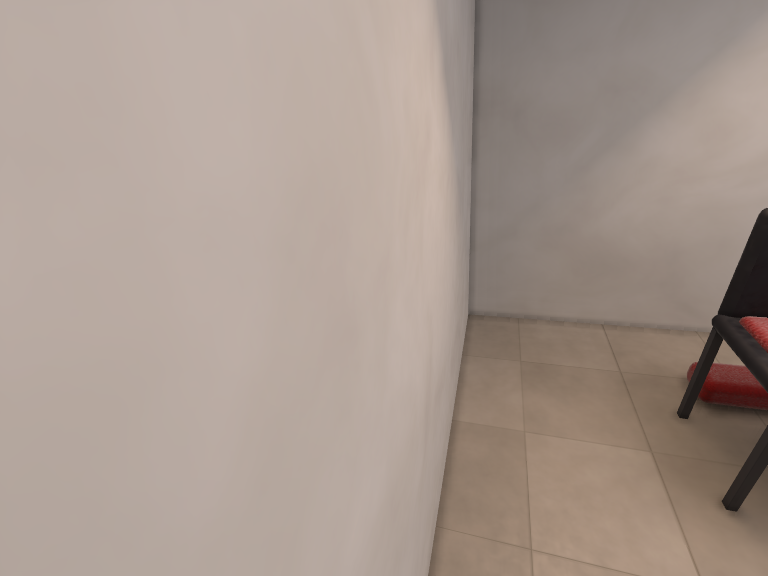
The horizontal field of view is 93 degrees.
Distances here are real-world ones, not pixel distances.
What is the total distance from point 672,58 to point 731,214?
29.56 inches

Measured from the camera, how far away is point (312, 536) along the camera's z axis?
0.32 m

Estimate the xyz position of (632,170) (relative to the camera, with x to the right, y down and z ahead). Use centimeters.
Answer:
(114.7, -54.2, 167.2)

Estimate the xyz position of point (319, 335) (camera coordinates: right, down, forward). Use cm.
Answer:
(-5.5, 4.0, 30.8)

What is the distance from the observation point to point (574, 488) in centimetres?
128.6

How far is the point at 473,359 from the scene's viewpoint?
1.92 meters

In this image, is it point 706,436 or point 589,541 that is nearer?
point 589,541

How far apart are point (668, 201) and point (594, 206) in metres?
0.30

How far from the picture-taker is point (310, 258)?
285 millimetres

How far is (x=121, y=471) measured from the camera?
14.5cm

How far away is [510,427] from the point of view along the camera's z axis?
1532 mm

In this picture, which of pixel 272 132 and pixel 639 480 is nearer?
pixel 272 132

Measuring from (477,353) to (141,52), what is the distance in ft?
6.46

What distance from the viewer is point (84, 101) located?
12.5 cm

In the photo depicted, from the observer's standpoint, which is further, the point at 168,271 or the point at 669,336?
the point at 669,336

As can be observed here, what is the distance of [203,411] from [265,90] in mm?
187

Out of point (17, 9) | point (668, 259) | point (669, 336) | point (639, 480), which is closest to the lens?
point (17, 9)

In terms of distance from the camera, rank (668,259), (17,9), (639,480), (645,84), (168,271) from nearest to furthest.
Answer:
(17,9), (168,271), (639,480), (645,84), (668,259)

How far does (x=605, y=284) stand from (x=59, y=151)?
2.26 meters

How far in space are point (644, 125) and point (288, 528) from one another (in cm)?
198.7

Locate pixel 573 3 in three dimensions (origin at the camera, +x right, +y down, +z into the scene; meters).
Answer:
(0.758, -1.139, 1.450)

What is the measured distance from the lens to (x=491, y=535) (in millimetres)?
1179

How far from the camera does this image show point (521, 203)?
1.88m
